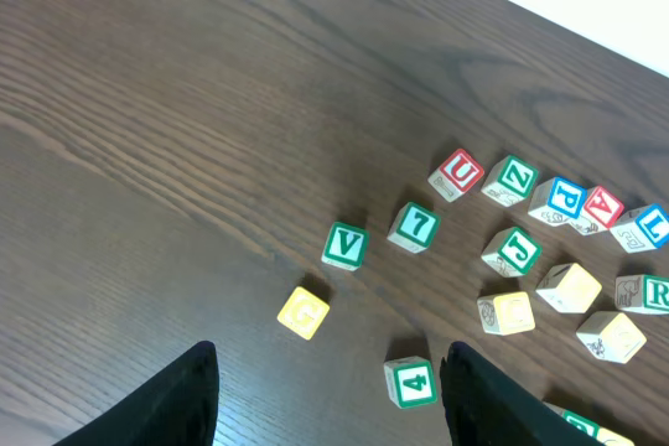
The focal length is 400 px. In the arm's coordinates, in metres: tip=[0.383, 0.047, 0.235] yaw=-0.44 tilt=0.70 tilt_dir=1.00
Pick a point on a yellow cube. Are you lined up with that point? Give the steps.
Yellow cube: at (302, 311)
Spot straight below the gripper: (294, 333)
Error right in the image ~ 0.006 m
Error up in the image ~ 0.016 m
Image right, in the arm's axes = (cos(yaw), sin(yaw)) = (cos(-0.44), sin(-0.44)) = (0.905, -0.426)
Image up, in the arm's axes = (-sin(yaw), cos(yaw)) = (0.426, 0.905)
Move = error right * image right + error up * image up = 0.006 * (0.905, -0.426) + 0.016 * (0.426, 0.905) = (0.012, 0.012) m
Target = tip + move = (0.383, 0.047) + (0.012, 0.012) = (0.395, 0.059) m
Distance to move = sqrt(0.012**2 + 0.012**2) = 0.017 m
Lined up (within 0.02 m)? 0.017 < 0.02, so yes
